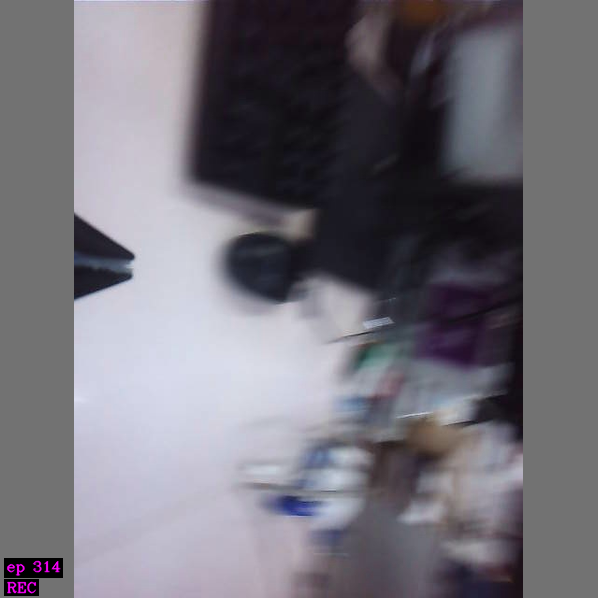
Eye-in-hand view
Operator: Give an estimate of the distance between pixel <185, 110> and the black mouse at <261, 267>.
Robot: 0.127 meters.
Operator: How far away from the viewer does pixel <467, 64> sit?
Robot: 0.589 meters.
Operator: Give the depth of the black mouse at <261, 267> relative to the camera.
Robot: 0.355 meters.
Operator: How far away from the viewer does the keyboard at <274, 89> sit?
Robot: 0.315 meters.
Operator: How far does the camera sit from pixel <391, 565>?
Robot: 0.631 meters.
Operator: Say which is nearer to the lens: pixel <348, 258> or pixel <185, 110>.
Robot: Pixel <185, 110>.
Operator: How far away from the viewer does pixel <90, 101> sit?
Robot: 0.245 meters.
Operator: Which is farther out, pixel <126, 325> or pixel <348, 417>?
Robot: Pixel <348, 417>.
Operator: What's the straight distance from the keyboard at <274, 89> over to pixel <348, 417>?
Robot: 0.460 meters.
